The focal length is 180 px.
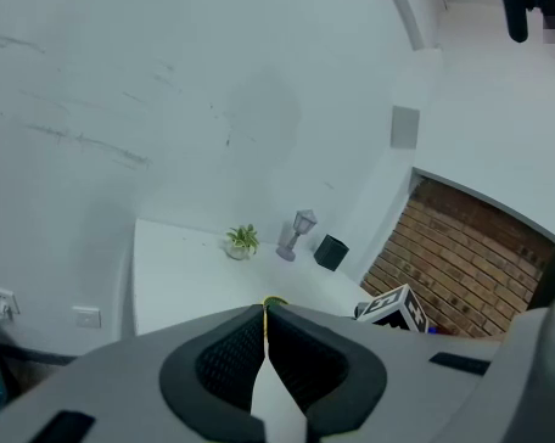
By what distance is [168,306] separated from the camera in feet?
0.760

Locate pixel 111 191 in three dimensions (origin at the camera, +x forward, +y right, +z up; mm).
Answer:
(307, -360, 64)

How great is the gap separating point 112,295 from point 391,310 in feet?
2.106

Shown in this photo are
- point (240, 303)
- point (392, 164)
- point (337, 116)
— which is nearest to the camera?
point (240, 303)

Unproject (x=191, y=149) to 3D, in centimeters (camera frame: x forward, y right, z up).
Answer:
(38.1, -19.8, 16.9)

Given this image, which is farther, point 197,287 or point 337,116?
point 337,116

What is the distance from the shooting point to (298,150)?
56.7cm

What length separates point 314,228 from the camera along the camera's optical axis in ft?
2.654

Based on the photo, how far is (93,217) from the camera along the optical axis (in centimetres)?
29.9

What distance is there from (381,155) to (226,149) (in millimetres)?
849

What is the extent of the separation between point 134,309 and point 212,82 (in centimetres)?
45.9

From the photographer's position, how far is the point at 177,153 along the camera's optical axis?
365 mm

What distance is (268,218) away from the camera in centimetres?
62.2

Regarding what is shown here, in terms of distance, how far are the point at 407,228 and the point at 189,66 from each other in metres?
1.231

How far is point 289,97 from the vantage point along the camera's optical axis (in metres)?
0.462

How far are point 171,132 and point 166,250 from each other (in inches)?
10.11

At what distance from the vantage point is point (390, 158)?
0.909m

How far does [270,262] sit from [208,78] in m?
0.515

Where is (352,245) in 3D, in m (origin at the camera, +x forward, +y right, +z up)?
(0.980, 0.412, -0.131)

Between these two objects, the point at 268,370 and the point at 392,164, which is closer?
the point at 268,370

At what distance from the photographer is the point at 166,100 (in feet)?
0.978

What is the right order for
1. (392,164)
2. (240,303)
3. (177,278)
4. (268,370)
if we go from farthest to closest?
1. (392,164)
2. (240,303)
3. (177,278)
4. (268,370)

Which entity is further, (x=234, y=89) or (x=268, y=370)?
(x=234, y=89)
